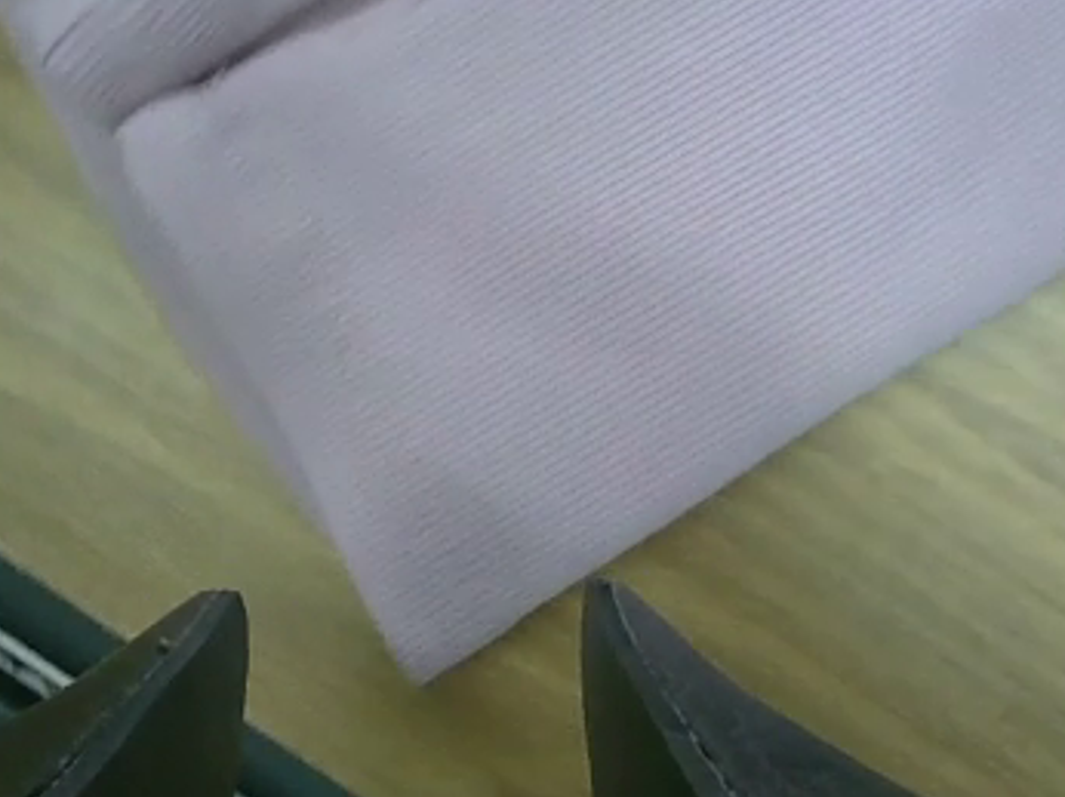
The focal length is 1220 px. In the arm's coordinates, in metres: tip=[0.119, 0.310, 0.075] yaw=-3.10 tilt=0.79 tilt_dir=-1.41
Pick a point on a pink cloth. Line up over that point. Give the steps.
Pink cloth: pixel (558, 96)
Spot straight below the gripper: (448, 563)
Error right in the image: about 0.017 m
Error up in the image: about 0.070 m
Image right, in the arm's axes = (cos(yaw), sin(yaw)) = (cos(-3.10), sin(-3.10)) = (-0.999, -0.042)
Image up, in the arm's axes = (-sin(yaw), cos(yaw)) = (0.042, -0.999)
Move = error right * image right + error up * image up = 0.017 * (-0.999, -0.042) + 0.070 * (0.042, -0.999) = (-0.014, -0.071) m
Target = tip + move = (0.119, 0.310) + (-0.014, -0.071) = (0.105, 0.239) m
Length of the move = sqrt((-0.014)^2 + (-0.071)^2) = 0.072 m
Lined up before the move (within 0.02 m)? 0.072 >= 0.02, so no
